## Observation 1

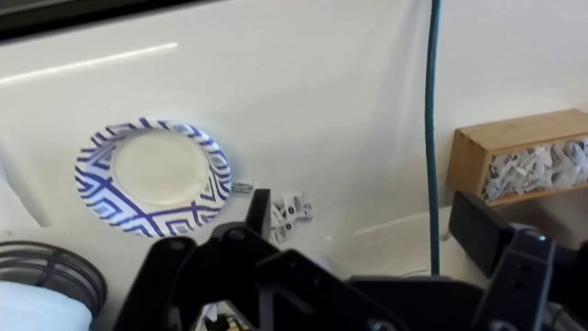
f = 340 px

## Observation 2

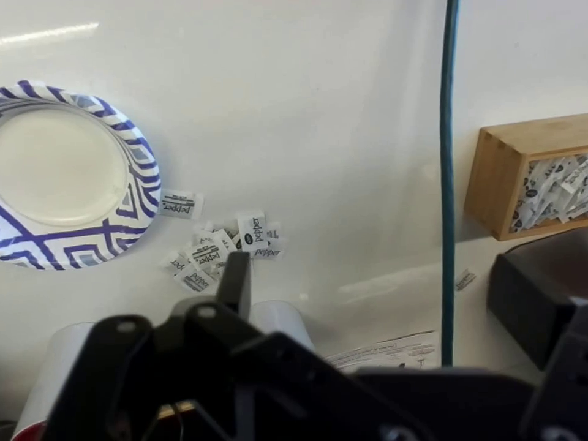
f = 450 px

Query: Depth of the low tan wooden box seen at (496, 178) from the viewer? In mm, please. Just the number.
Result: 407
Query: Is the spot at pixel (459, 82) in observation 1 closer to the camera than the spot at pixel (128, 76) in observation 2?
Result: no
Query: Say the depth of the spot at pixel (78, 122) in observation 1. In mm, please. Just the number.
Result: 341
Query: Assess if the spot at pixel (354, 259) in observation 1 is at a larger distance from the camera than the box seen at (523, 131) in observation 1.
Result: yes
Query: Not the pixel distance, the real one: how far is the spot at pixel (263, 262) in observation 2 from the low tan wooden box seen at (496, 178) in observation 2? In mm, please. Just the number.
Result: 228
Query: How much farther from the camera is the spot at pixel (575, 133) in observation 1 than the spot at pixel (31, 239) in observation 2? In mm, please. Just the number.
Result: 55
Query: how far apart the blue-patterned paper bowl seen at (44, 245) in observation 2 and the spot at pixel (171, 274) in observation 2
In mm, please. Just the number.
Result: 114
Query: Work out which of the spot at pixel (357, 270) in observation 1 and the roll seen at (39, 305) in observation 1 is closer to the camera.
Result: roll seen at (39, 305) in observation 1
